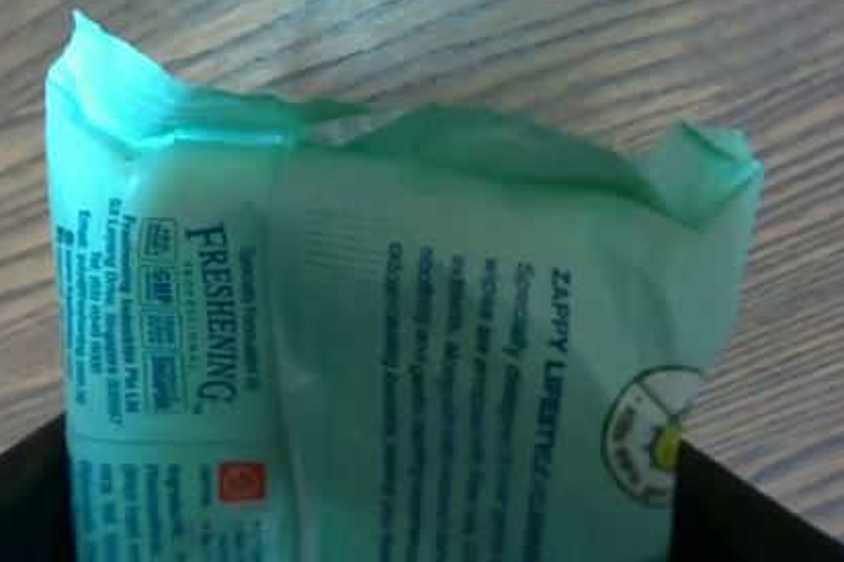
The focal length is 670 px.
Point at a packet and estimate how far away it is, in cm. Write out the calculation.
Location: (400, 304)
Edges: (57, 283), (692, 396)
Span in the image = √((692 - 57)² + (396 - 283)²) = 645 px
True span ≈ 6.3 cm
Distance = focal length · true span / span in the image = 670 · 6.3 / 645 = 6.5 cm
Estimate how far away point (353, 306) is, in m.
0.06
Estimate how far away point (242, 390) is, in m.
0.07
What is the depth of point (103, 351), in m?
0.07
